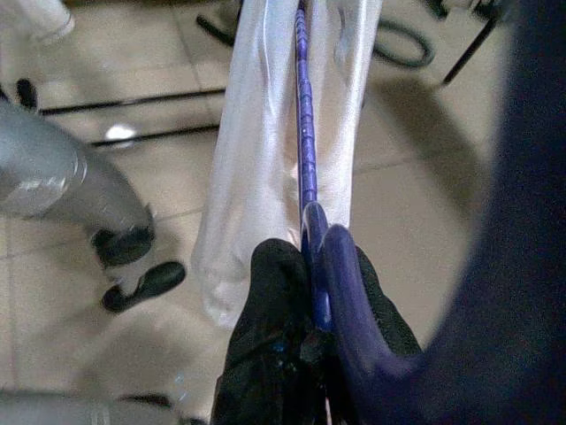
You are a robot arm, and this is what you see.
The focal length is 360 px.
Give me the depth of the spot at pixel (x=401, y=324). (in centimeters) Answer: roughly 6.9 centimeters
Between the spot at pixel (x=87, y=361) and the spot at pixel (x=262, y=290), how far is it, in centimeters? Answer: roughly 81.3 centimeters
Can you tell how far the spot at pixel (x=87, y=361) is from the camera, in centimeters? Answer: roughly 71.6 centimeters
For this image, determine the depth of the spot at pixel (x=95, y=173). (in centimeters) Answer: roughly 40.7 centimeters
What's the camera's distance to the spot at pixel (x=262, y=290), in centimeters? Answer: roughly 7.1 centimeters
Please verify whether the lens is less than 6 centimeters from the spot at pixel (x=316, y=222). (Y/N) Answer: N
